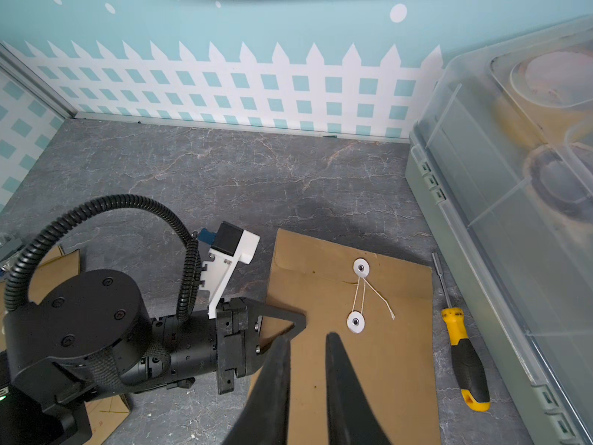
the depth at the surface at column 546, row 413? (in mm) Around 216 mm
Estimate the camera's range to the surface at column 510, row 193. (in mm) Around 228 mm
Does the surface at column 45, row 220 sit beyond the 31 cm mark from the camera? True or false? True
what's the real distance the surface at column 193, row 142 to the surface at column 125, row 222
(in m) Around 0.203 m
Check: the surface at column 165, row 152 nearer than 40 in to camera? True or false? True
